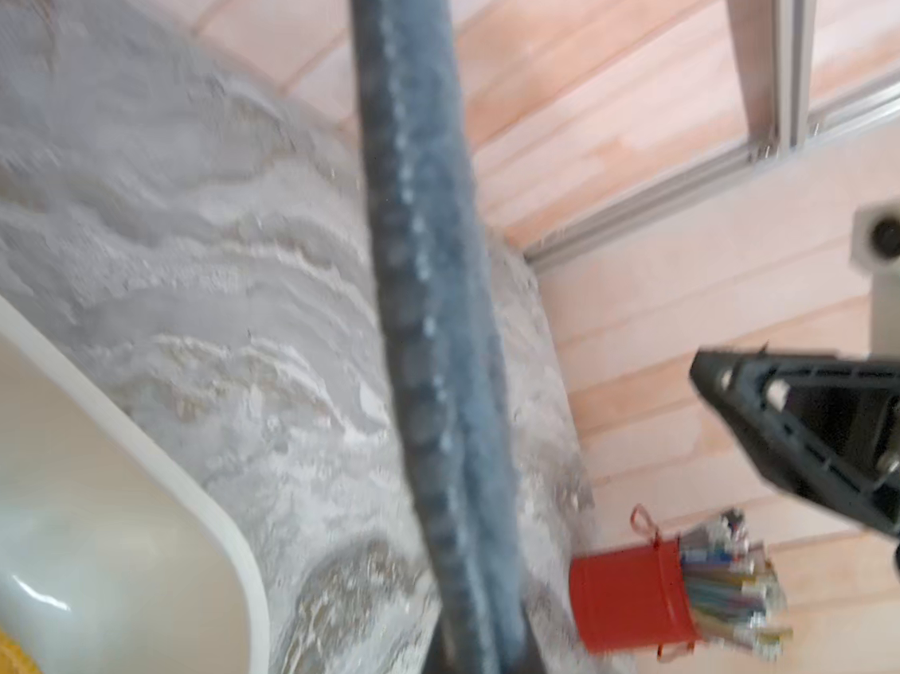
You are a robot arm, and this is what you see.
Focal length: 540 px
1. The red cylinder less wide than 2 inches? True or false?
false
